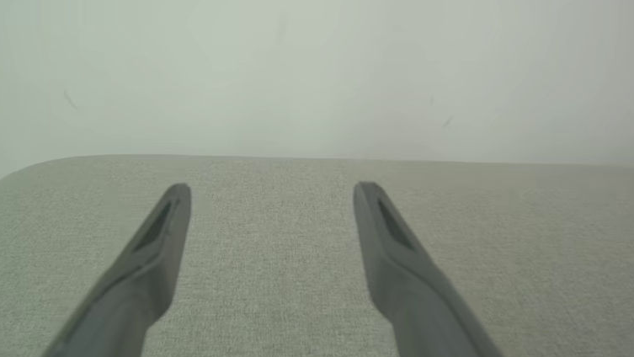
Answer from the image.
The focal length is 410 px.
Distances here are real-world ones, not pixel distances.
Euclidean distance pixel x=423, y=210 to pixel x=49, y=150: 59 centimeters
pixel x=49, y=150 camera depth: 62 centimeters
pixel x=305, y=336 z distance from camera: 25 centimeters
